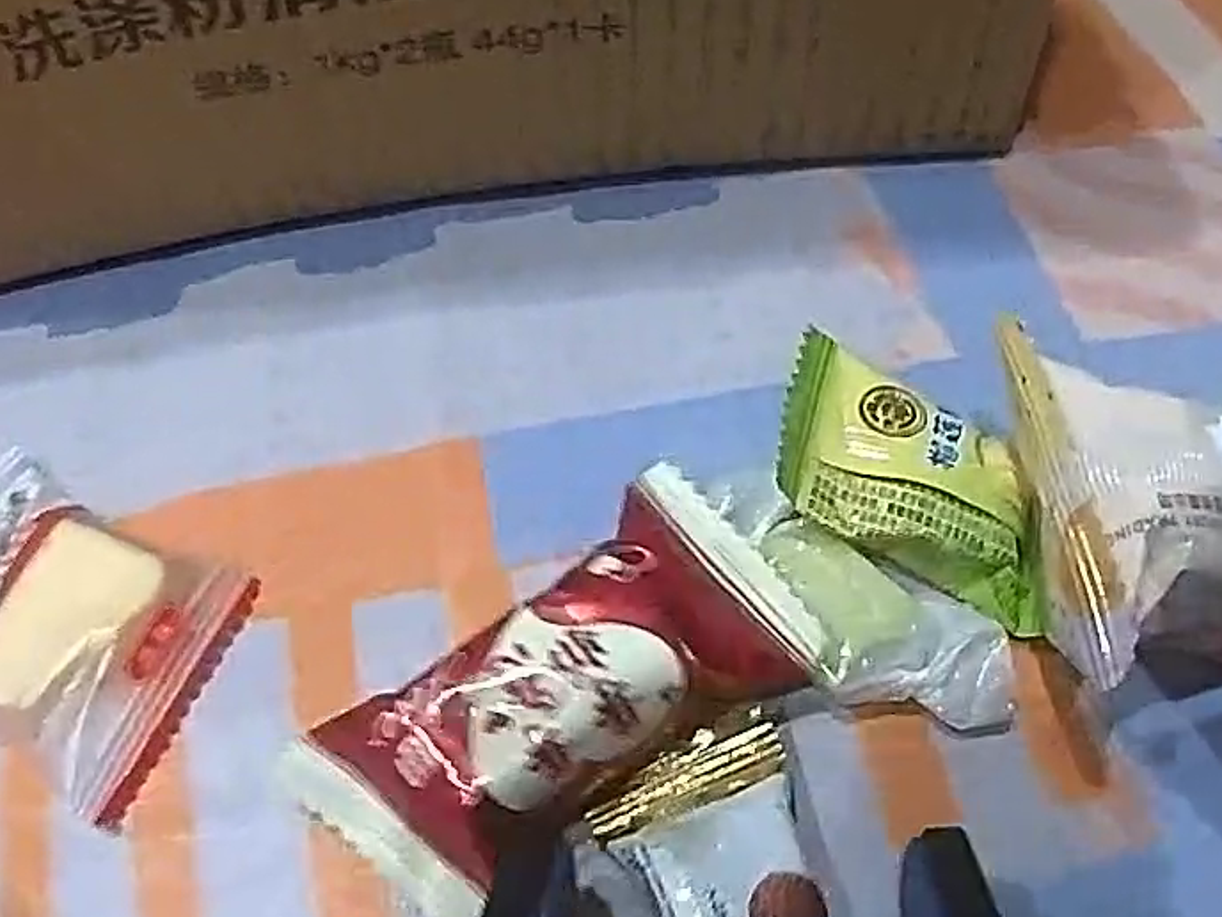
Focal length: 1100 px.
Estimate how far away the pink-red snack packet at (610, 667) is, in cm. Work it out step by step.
Physical size ~ 6.4 cm
Edges: (364, 858), (759, 552)
Apparent size = sqrt((759 - 364)**2 + (858 - 552)**2) = 500 px
Depth = focal length * physical size / apparent size = 1100 * 6.4 / 500 = 14.1 cm
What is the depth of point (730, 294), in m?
0.183
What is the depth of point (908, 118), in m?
0.190
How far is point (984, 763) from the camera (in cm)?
14.3
